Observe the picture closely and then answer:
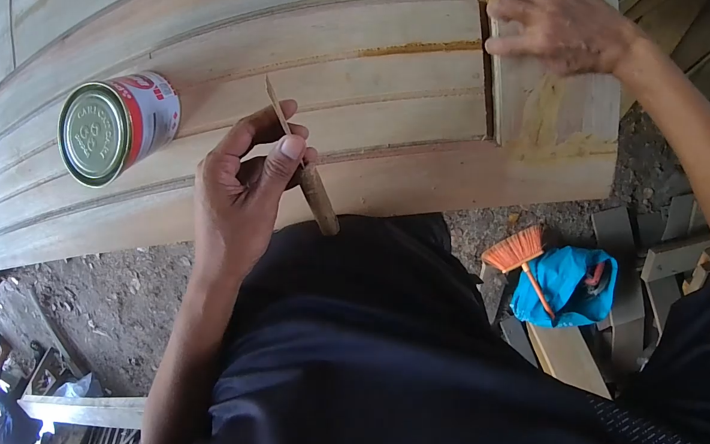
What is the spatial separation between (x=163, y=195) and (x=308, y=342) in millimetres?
313

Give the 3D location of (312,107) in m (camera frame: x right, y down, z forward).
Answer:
(-0.049, -0.127, 0.394)

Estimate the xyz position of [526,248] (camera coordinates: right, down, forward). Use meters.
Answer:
(0.698, 0.103, 1.388)

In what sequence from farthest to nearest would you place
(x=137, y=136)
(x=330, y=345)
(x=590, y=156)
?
(x=590, y=156), (x=137, y=136), (x=330, y=345)

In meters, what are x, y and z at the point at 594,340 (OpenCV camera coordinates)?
(1.135, 0.558, 1.418)

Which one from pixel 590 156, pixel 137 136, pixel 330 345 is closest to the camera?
pixel 330 345

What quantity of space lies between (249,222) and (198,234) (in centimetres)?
4.6

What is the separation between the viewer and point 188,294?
0.276 m

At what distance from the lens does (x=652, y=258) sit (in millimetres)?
1137

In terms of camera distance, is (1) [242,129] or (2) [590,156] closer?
(1) [242,129]

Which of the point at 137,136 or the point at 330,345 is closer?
the point at 330,345

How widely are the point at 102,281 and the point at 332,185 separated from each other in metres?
1.787

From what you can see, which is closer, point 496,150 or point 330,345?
point 330,345

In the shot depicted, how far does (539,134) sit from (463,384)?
307 millimetres

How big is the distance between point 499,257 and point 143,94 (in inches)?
54.82

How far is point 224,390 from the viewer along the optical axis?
0.914 feet

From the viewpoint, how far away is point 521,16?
0.273m

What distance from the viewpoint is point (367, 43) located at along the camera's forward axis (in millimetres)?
357

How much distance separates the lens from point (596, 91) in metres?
0.353

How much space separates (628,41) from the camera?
0.237 meters

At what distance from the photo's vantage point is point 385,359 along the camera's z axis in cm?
24.1

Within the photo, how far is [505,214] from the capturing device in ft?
4.584

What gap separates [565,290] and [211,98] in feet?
4.624
